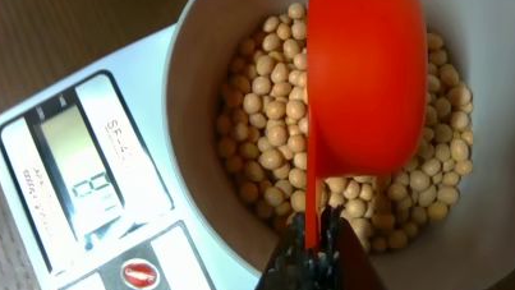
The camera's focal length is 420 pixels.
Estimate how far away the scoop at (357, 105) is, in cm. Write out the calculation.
True size ≈ 2.9 cm
Opposite edges: (308, 105), (424, 105)
Size in pixels = 424 - 308 = 116 px
Depth = focal length · true size / size in pixels = 420 · 2.9 / 116 = 10.5 cm
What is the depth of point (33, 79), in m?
0.197
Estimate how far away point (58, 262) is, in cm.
16.3
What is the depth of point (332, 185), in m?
0.141
